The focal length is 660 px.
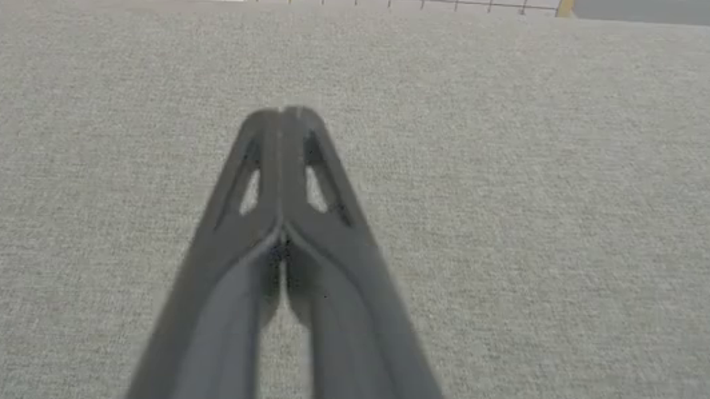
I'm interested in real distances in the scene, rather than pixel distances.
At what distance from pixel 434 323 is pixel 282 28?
0.21 m

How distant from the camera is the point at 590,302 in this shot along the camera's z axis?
0.25 metres

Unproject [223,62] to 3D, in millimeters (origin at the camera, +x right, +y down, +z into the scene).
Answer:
(-70, -72, 340)

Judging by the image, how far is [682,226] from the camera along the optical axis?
0.29m

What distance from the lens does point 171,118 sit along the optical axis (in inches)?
11.68

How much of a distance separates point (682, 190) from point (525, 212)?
7.5 cm

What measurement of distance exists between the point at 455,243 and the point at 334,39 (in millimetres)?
160

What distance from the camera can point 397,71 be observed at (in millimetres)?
349

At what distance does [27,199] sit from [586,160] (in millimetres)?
239

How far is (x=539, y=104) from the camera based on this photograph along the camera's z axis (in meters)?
0.34

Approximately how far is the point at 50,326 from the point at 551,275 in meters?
0.17

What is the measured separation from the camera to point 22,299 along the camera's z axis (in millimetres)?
220

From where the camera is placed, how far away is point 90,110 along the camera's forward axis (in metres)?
0.29

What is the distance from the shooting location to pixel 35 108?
290 mm

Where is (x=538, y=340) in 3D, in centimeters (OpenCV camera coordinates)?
(5.8, 4.5, 23.7)

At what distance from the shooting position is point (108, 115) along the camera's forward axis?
0.29 meters

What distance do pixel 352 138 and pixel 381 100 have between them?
0.04 meters

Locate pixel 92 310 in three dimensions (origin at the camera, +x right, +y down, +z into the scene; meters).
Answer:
(-0.088, 0.038, 0.221)
